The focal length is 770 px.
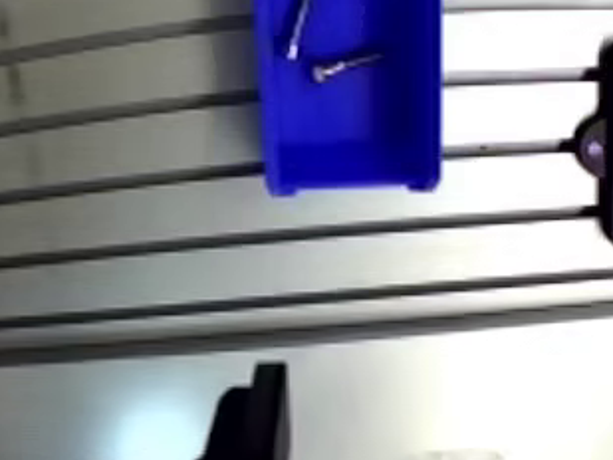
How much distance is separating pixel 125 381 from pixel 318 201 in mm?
202

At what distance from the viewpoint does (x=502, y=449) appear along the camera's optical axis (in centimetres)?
57.8

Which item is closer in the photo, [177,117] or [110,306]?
[177,117]

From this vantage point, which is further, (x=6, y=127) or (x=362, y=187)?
(x=6, y=127)

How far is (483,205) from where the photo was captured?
51.8 cm

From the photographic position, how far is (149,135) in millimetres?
506

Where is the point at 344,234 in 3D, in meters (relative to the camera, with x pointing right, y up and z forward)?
(0.026, -0.003, 0.530)

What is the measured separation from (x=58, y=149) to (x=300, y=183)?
0.18 m

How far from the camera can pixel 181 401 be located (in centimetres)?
56.7

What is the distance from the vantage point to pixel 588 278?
54.0cm

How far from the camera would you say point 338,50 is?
0.48m

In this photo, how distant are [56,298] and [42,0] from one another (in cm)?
21.8

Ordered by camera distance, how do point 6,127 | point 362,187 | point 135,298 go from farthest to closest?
1. point 135,298
2. point 6,127
3. point 362,187

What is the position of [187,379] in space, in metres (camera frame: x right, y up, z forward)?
(-0.090, -0.111, 0.560)

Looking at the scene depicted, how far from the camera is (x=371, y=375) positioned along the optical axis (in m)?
0.56

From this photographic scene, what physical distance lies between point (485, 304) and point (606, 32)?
8.46 inches

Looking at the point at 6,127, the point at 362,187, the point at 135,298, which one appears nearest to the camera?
the point at 362,187

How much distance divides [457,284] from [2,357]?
357 millimetres

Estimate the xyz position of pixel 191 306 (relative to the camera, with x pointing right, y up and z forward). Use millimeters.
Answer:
(-85, -56, 555)

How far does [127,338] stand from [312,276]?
149 mm

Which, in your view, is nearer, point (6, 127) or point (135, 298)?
point (6, 127)

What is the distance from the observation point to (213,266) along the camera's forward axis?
1.766 ft

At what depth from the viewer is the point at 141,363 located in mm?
555
